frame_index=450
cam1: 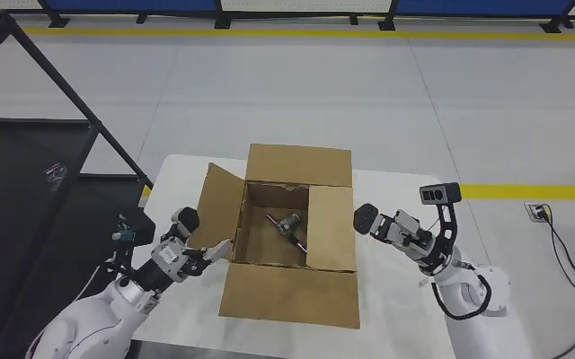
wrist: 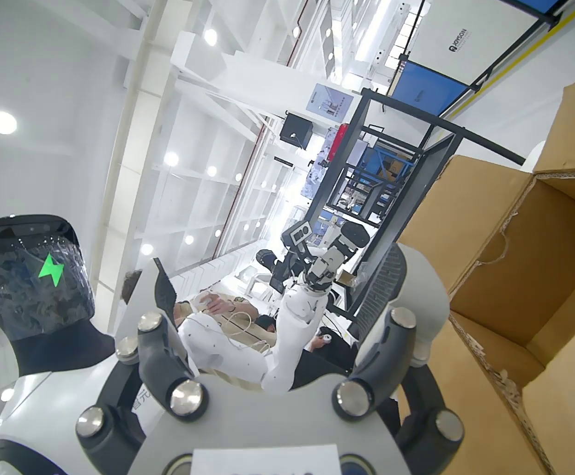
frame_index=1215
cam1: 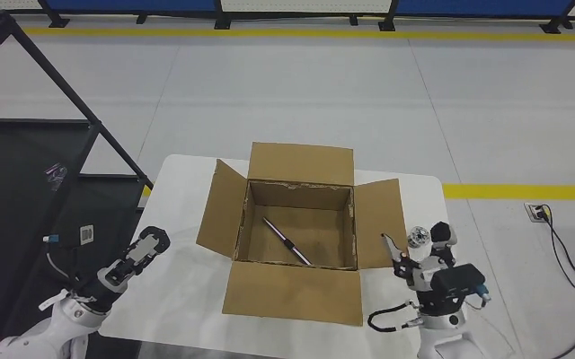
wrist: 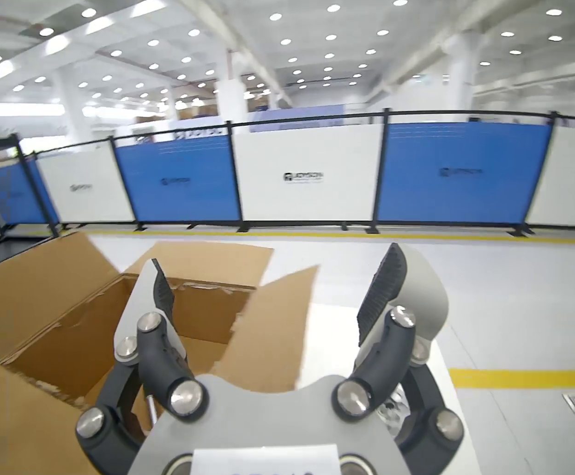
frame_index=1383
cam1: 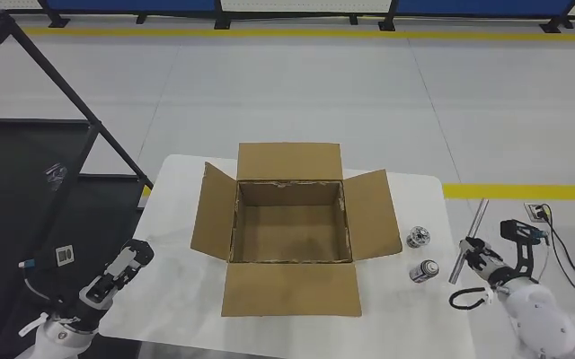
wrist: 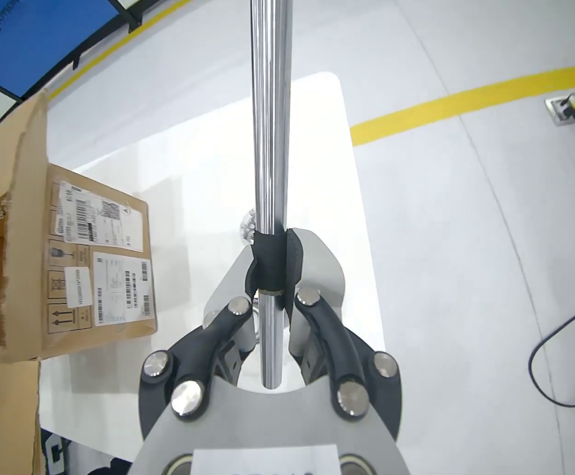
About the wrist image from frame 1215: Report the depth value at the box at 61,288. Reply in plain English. Close to 36.0 centimetres.
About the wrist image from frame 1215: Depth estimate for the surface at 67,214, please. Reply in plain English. It's roughly 273.5 centimetres from the lens.
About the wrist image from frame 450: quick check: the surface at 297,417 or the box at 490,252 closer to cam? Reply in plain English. the surface at 297,417
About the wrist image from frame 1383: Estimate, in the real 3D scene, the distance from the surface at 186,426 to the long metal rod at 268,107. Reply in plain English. Roughly 10.1 centimetres in a straight line.
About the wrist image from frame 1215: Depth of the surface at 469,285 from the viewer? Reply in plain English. Estimated at 155.6 centimetres.
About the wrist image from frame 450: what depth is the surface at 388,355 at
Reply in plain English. The camera is 6.8 centimetres from the surface at 388,355.
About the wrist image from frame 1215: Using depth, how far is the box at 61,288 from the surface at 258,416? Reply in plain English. Looks like 49.4 centimetres.
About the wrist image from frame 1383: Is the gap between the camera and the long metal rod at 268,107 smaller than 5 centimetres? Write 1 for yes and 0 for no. 0
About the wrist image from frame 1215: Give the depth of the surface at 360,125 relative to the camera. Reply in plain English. It's roughly 207.0 centimetres from the lens.
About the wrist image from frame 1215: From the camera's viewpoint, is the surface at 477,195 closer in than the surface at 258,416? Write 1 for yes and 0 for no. 0
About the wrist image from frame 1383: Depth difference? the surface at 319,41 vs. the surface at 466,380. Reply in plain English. Depth difference is 45.1 centimetres.
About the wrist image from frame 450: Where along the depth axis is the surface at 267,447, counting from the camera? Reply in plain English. The depth is 5.1 centimetres.
